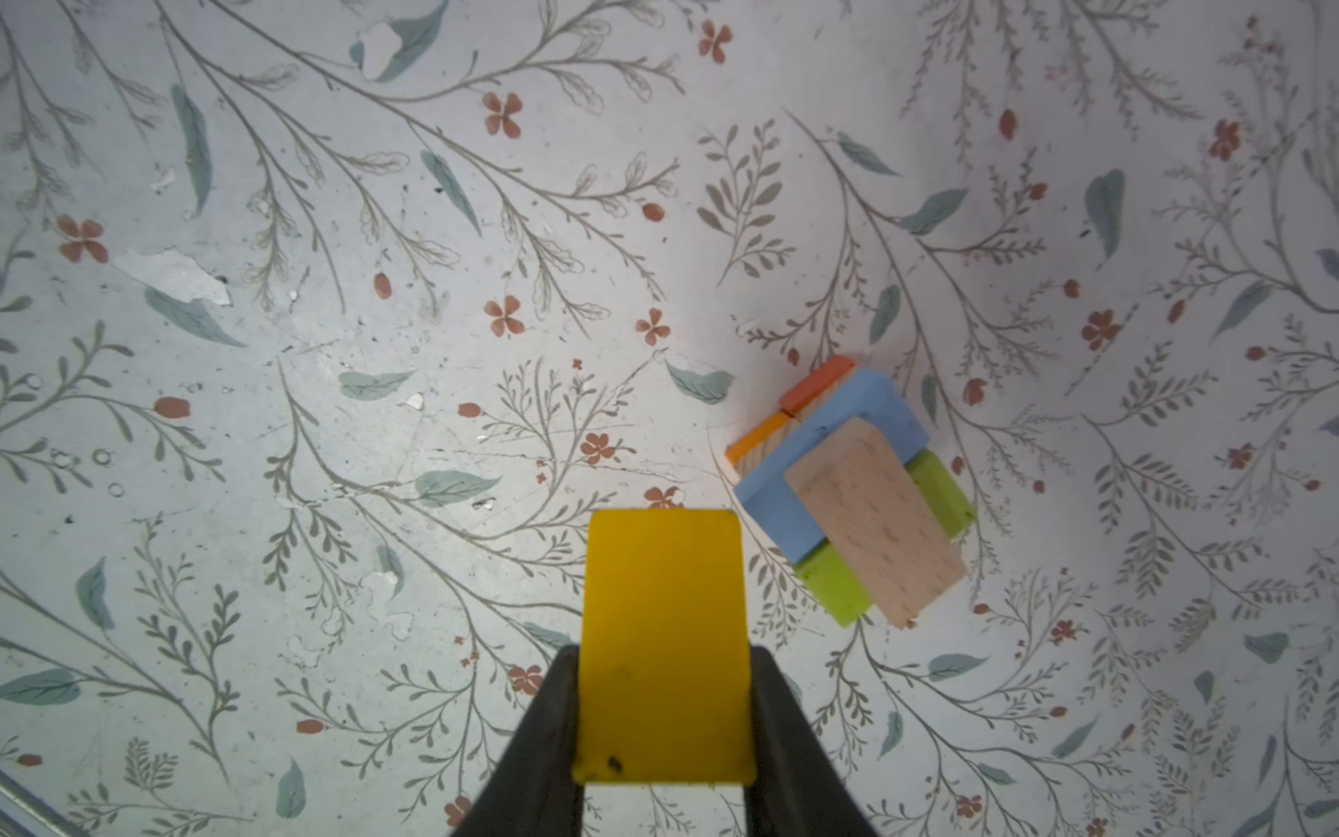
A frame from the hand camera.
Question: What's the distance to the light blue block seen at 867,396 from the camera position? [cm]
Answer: 15

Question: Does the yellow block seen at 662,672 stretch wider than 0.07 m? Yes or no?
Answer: No.

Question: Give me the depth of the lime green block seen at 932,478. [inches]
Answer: 6

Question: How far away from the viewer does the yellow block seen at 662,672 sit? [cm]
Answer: 8

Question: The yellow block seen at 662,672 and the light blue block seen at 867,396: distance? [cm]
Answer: 11

